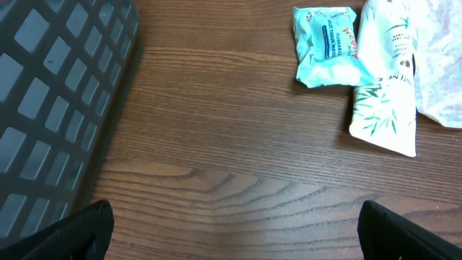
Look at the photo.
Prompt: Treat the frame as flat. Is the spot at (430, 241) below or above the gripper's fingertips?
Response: below

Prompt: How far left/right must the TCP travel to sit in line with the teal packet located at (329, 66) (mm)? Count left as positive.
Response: -104

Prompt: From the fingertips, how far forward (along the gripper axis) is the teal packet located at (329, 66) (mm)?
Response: 184

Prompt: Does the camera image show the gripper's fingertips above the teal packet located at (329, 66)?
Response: no

